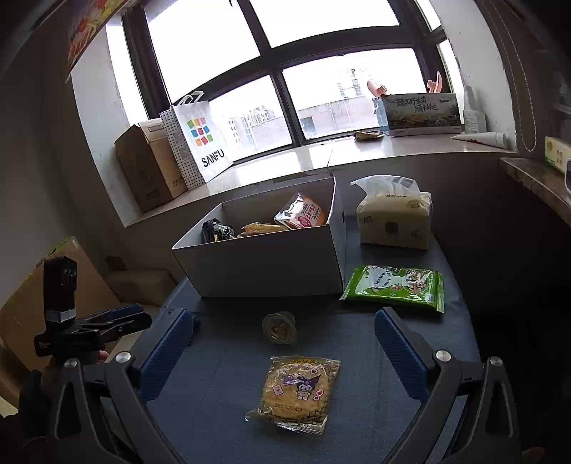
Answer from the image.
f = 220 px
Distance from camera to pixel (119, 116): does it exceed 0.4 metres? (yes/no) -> Yes.
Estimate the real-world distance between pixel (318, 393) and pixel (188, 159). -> Around 0.953 metres.
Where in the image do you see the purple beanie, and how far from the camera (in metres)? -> I don't see the purple beanie anywhere in the frame.
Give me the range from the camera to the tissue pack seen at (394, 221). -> 0.336 metres.
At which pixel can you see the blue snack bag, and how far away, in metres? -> I can't see the blue snack bag here.
